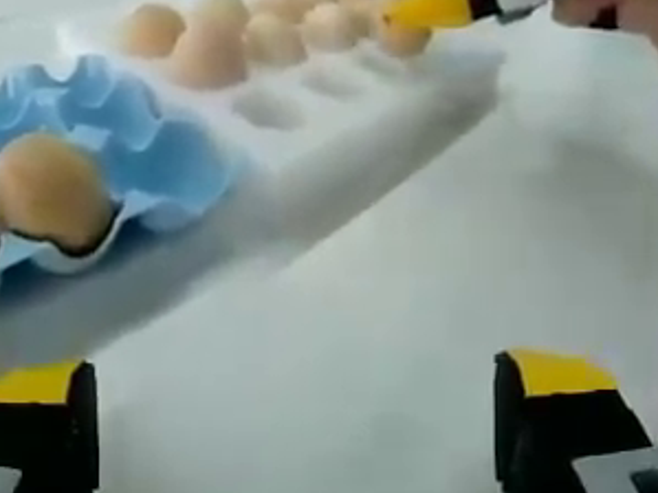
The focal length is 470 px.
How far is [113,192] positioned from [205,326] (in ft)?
0.20

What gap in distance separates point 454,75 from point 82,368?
0.28 metres

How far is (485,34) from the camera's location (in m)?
0.49

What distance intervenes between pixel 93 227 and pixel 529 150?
0.872 feet

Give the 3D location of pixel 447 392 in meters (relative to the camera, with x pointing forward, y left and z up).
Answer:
(0.154, -0.041, -0.052)

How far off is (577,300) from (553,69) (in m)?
0.34

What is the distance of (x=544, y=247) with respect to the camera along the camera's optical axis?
0.22m

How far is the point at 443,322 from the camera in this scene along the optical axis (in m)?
0.18

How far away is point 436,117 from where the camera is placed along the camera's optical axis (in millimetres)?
279

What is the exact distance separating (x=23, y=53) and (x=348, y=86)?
253 millimetres

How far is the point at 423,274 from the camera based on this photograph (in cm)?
19.5

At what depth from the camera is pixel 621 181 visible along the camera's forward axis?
0.929 ft

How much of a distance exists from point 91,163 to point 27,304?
0.06m

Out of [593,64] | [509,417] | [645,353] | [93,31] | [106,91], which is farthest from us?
[593,64]

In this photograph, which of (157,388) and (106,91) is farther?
(106,91)

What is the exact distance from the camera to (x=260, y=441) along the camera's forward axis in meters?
0.13

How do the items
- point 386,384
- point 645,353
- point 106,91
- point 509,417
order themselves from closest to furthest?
1. point 509,417
2. point 386,384
3. point 645,353
4. point 106,91

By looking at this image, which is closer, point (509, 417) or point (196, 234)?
point (509, 417)

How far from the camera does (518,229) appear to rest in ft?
0.74

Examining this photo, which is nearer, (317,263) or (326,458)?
(326,458)

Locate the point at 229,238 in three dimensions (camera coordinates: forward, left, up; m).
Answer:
(0.190, 0.041, 0.003)

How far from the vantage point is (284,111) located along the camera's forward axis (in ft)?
0.71

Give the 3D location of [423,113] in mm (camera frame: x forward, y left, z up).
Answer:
(261, -56, 76)
